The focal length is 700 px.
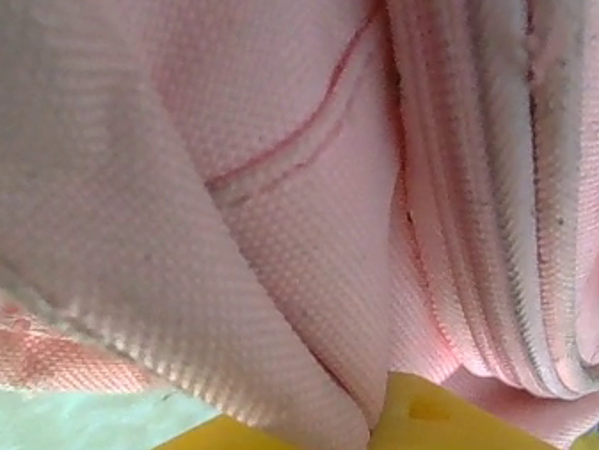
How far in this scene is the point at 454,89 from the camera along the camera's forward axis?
8.3cm

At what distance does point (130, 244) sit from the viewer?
64 mm

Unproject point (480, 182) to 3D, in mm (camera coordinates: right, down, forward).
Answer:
(24, -6, 91)

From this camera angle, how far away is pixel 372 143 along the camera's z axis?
8.5 cm

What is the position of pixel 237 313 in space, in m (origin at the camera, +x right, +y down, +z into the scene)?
(-0.006, 0.009, 0.070)

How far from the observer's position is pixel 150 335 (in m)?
0.067

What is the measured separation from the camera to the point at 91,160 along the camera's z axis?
61 mm

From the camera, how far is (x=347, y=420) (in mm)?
73

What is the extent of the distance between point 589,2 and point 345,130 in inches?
1.26

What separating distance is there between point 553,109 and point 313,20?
0.032m

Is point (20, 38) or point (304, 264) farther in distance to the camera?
point (304, 264)

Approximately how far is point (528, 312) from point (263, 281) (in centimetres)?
5.2

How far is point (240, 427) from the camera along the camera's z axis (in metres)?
0.077

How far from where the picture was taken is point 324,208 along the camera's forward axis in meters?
0.077

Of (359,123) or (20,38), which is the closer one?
(20,38)

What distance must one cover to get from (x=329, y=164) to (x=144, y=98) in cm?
2.3

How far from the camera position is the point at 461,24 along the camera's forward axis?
7.6cm

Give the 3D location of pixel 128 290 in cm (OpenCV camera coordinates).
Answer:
(-1.5, 0.6, 6.5)

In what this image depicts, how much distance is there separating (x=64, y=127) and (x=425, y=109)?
46 mm

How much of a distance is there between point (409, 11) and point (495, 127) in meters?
0.018

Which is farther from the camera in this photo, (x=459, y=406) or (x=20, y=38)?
(x=459, y=406)
